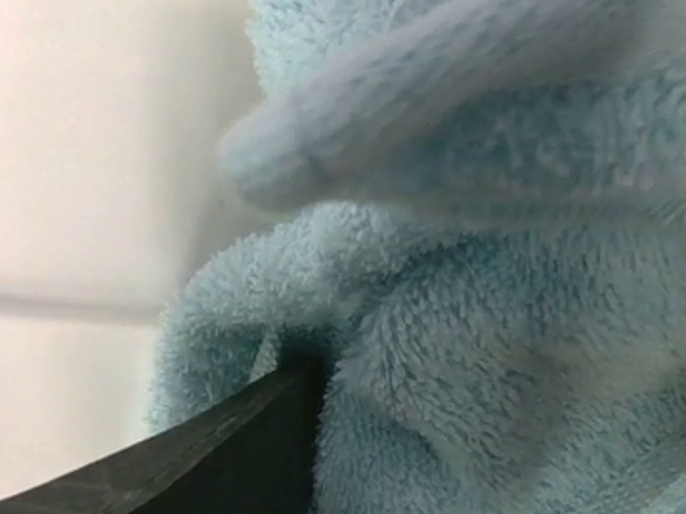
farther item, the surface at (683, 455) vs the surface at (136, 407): surface at (136, 407)
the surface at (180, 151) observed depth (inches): 5.6
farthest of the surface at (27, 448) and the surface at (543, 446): surface at (27, 448)
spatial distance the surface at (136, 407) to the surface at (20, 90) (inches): 2.1
